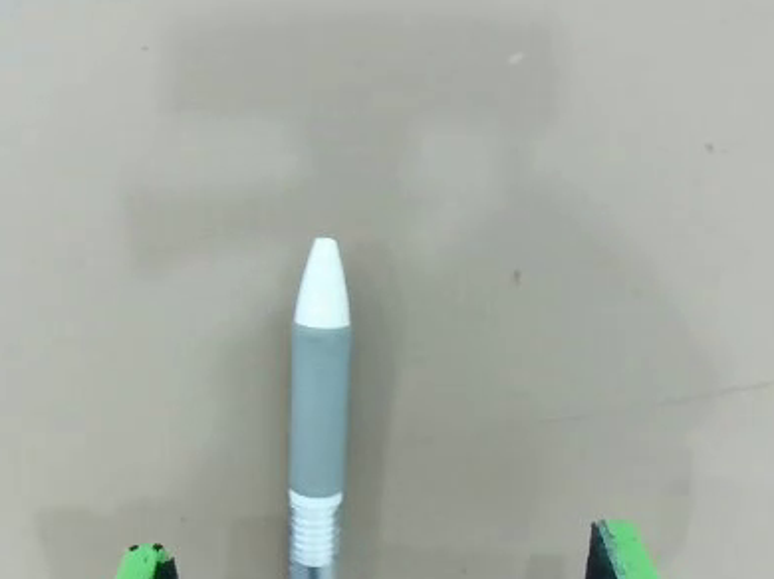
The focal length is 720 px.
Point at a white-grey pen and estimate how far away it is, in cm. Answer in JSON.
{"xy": [316, 490], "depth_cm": 14.4}
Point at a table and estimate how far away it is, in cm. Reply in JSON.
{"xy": [729, 171], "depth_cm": 14.2}
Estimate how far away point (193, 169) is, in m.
0.134
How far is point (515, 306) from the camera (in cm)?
14.7
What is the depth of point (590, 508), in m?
0.163
